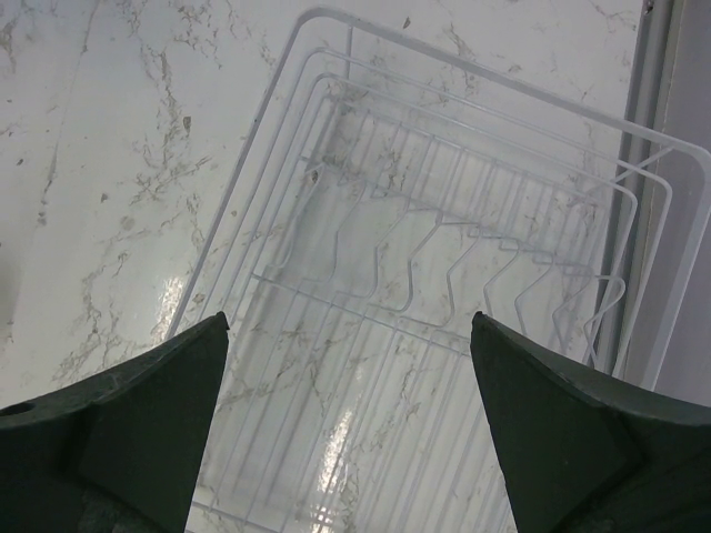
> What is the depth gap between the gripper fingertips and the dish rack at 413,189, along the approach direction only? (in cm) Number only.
23.4
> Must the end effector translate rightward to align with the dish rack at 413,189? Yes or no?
Yes
